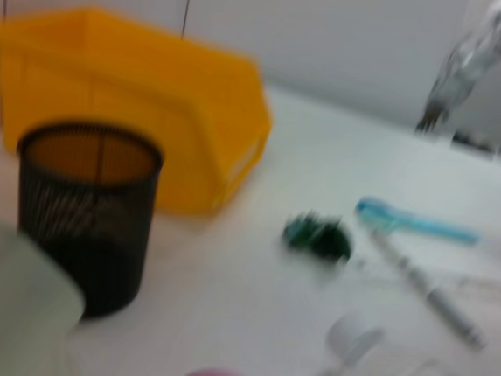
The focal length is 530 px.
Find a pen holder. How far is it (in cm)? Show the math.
Location: (88, 210)
Edge pixels: (18, 208), (149, 231)
Apparent size = √((149 - 18)² + (231 - 208)²) = 133 px
Actual size ≈ 7.6 cm
Distance = focal length × actual size / apparent size = 530 × 7.6 / 133 = 30.3 cm
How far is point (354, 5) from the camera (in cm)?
78.5
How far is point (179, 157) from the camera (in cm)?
41.8
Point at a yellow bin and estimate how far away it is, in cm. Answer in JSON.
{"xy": [135, 87], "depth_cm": 39.9}
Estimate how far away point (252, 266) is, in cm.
41.6
